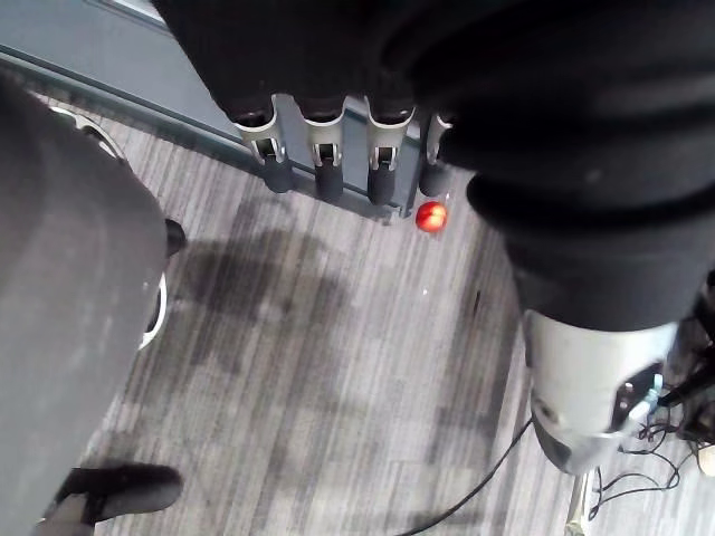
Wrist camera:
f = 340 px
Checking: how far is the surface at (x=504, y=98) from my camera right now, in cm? 5.5 centimeters
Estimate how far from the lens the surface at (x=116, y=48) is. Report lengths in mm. 419 millimeters
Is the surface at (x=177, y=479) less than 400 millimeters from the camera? No
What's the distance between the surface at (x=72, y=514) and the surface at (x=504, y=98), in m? 0.706 meters
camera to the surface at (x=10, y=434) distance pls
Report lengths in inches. 3.2 inches
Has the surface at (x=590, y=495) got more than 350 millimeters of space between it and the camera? Yes
